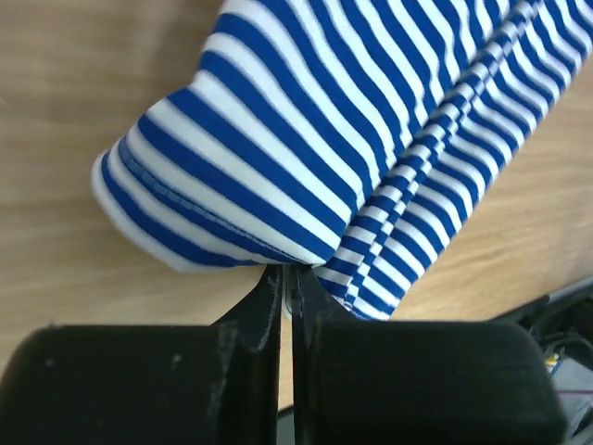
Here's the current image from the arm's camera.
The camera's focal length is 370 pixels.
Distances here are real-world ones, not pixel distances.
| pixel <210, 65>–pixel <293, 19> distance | 2.7 centimeters |
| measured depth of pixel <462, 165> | 16.1 centimeters |
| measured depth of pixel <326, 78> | 11.3 centimeters |
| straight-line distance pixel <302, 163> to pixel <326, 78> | 2.7 centimeters |
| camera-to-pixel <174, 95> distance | 9.7 centimeters |
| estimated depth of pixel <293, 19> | 10.3 centimeters |
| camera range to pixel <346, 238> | 14.4 centimeters |
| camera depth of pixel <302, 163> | 11.8 centimeters |
